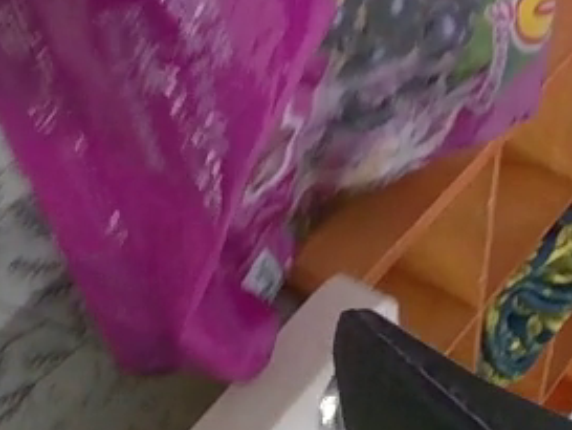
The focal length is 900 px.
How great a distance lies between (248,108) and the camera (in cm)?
14.6

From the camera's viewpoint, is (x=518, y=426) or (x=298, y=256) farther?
(x=298, y=256)

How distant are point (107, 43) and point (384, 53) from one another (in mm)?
86

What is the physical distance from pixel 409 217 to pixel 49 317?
10.9 centimetres

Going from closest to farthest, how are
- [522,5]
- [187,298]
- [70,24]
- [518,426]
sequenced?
1. [518,426]
2. [70,24]
3. [187,298]
4. [522,5]

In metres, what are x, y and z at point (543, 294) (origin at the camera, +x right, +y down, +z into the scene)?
(0.105, 0.033, 0.398)

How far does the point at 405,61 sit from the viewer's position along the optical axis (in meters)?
0.211

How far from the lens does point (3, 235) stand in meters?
0.204

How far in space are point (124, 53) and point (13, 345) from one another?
0.381ft

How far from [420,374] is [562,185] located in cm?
30.5

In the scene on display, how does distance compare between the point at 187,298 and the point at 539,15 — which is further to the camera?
the point at 539,15

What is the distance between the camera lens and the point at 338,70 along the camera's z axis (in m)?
0.198

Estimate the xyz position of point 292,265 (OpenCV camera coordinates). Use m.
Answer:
(0.001, 0.014, 0.256)

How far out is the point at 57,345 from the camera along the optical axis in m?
0.237

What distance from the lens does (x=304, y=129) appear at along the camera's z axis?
0.212m

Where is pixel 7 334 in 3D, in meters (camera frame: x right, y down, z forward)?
(-0.070, 0.030, 0.219)

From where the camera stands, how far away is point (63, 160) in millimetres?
163

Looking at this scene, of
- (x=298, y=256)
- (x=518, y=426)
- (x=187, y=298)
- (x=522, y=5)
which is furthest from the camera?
(x=298, y=256)

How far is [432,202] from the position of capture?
0.908ft

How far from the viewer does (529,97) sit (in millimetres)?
259

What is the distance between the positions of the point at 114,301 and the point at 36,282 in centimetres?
3.9

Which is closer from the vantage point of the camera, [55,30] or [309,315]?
[55,30]

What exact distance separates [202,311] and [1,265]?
0.181ft
